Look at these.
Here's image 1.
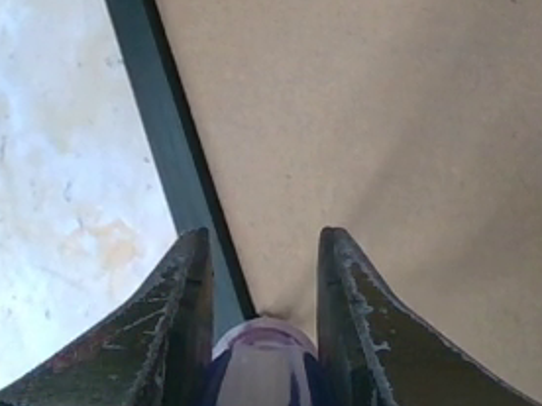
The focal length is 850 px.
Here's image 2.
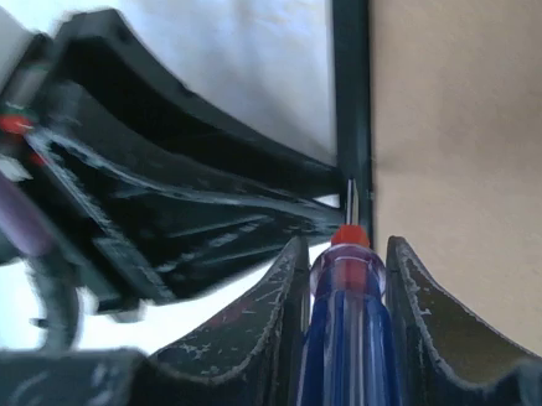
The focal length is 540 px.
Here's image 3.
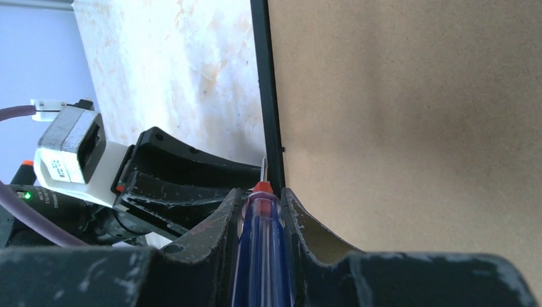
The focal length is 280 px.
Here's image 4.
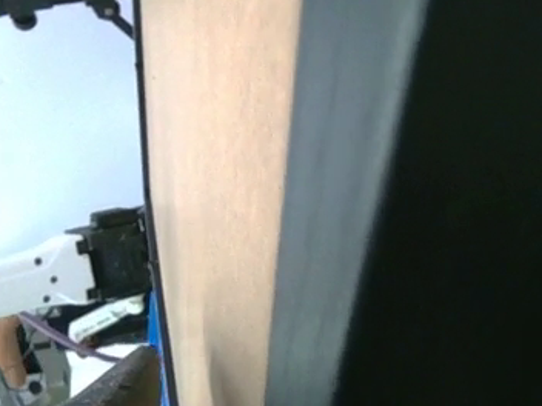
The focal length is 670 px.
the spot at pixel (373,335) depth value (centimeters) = 5.5
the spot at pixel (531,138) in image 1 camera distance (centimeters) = 19.1
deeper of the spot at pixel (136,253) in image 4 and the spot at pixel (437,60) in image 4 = spot at pixel (136,253) in image 4
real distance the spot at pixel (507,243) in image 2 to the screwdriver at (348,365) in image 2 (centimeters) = 11.9
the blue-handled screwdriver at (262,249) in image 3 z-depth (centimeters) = 10.6
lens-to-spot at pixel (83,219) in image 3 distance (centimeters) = 25.1
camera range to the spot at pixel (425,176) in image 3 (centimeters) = 15.9
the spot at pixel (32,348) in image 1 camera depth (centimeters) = 32.0
